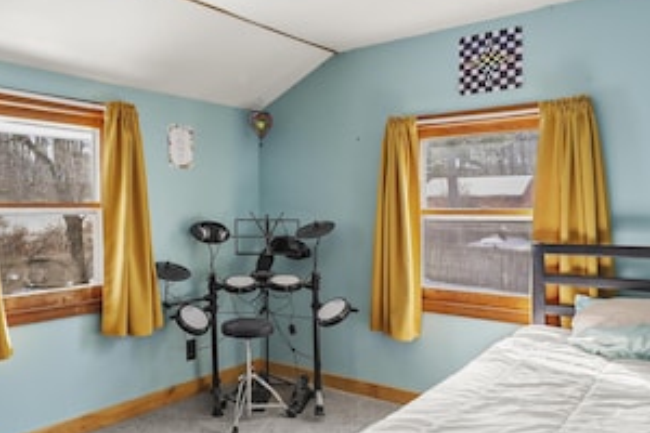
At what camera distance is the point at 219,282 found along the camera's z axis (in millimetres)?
3959

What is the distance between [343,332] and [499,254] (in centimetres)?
121

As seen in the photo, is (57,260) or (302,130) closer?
(57,260)

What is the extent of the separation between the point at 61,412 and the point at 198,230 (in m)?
1.39

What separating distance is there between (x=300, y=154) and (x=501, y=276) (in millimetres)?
1655

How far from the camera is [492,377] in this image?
238 cm

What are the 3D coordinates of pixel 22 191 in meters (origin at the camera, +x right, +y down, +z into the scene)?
(-1.74, -0.14, 3.13)

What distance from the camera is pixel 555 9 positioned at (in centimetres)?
352

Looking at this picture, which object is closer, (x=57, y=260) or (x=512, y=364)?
(x=512, y=364)

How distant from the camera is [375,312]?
156 inches

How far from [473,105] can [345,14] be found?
3.19 ft

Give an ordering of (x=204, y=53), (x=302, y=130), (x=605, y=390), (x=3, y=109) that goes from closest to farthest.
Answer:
(x=605, y=390) < (x=3, y=109) < (x=204, y=53) < (x=302, y=130)

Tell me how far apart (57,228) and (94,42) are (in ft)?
3.68

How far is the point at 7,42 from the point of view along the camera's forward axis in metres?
2.79

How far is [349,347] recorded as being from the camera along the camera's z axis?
4.24 meters

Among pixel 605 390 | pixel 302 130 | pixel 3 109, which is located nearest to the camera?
pixel 605 390

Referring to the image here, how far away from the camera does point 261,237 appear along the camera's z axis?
4592 mm

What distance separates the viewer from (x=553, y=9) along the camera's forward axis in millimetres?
3524

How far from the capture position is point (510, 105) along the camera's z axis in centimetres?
364

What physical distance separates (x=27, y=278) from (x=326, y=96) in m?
2.40

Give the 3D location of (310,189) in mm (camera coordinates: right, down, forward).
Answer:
(-139, -202, 4412)

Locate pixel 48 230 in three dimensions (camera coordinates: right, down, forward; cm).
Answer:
(-166, 8, 328)

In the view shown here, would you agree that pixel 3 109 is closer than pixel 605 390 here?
No
